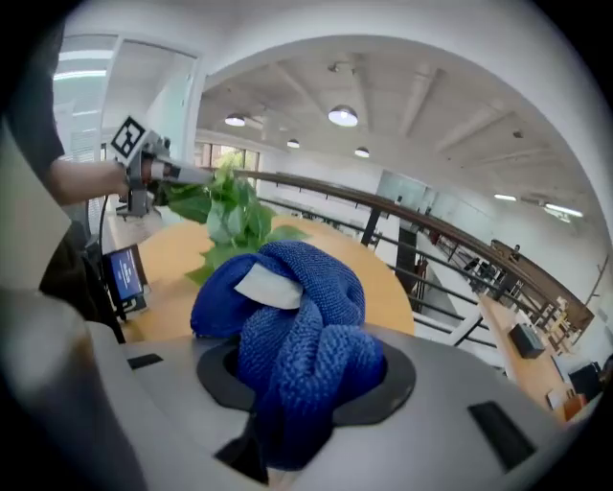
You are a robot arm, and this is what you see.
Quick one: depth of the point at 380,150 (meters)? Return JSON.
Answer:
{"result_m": 4.55}
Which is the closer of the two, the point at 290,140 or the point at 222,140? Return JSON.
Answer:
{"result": "point at 222,140"}
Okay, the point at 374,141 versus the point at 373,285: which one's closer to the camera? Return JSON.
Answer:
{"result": "point at 373,285"}
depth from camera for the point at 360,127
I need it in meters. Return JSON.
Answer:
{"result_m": 4.02}
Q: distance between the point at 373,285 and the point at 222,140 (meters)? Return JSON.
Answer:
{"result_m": 5.48}
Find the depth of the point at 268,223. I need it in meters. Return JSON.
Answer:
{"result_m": 0.27}
